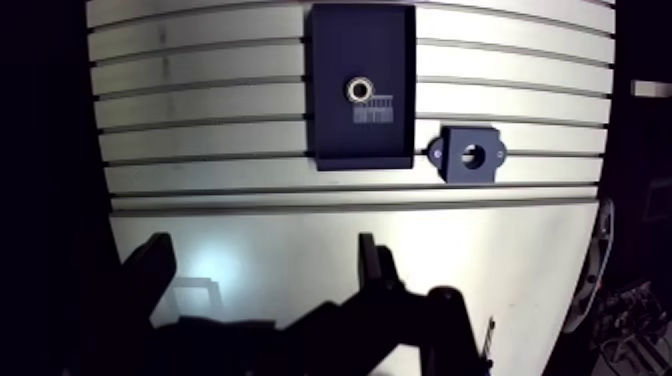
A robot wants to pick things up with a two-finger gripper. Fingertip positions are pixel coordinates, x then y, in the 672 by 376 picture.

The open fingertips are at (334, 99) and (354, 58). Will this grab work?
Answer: No

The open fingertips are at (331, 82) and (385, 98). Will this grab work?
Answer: Yes

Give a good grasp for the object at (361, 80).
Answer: [[348, 110], [368, 69]]

